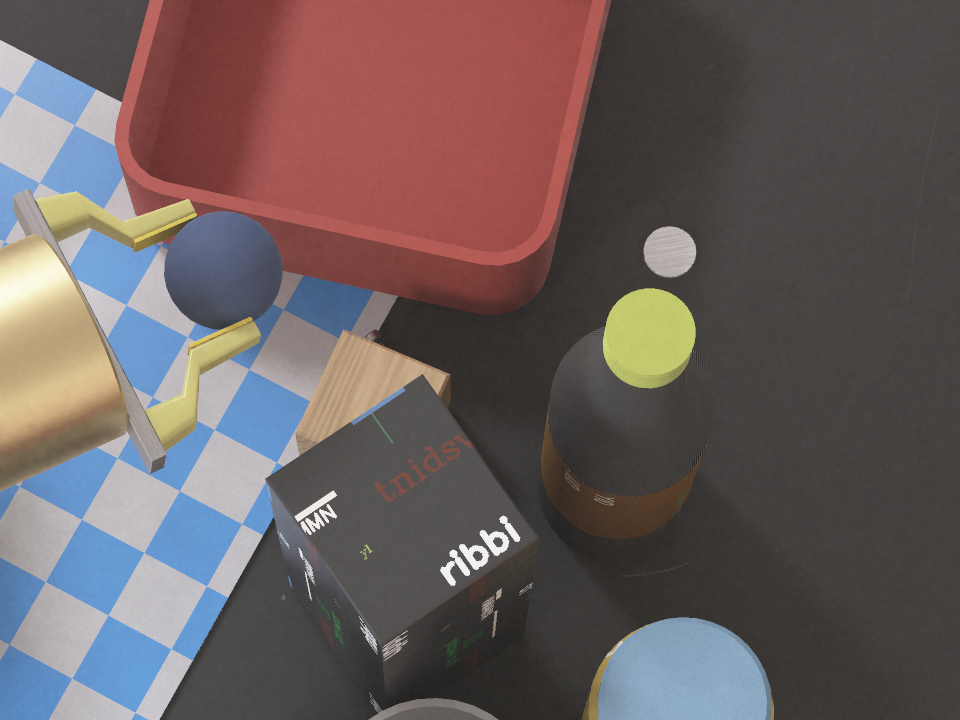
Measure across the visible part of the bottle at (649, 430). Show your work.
Physical size ≈ 5.8 cm
Edge pixels: (550, 396), (703, 450)
Size in the image = √((703 − 550)² + (450 − 396)²) = 162 px
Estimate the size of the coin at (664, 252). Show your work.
Physical size ≈ 2.1 cm
Edge pixels: (643, 252), (695, 252)
Size in the image = 695 − 643 = 52 px
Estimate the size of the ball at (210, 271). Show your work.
Physical size ≈ 3.9 cm
Edge pixels: (166, 284), (279, 253)
Size in the image = √((279 − 166)² + (284 − 253)²) = 117 px
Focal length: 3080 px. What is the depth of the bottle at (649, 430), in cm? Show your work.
Depth = focal length × physical size / size in the image = 3080 × 5.8 / 162 = 110.3 cm
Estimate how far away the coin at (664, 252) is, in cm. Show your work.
Depth = focal length × physical size / size in the image = 3080 × 2.1 / 52 = 124.4 cm
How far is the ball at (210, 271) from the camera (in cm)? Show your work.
Depth = focal length × physical size / size in the image = 3080 × 3.9 / 117 = 102.7 cm
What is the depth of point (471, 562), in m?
1.040
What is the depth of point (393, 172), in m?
1.273
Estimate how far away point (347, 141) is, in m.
1.276
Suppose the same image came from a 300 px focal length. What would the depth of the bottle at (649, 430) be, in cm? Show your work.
Depth = focal length × physical size / size in the image = 300 × 5.8 / 162 = 10.7 cm
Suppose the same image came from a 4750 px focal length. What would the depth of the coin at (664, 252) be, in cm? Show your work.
Depth = focal length × physical size / size in the image = 4750 × 2.1 / 52 = 191.8 cm
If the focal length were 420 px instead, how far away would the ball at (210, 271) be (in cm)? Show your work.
Depth = focal length × physical size / size in the image = 420 × 3.9 / 117 = 14.0 cm
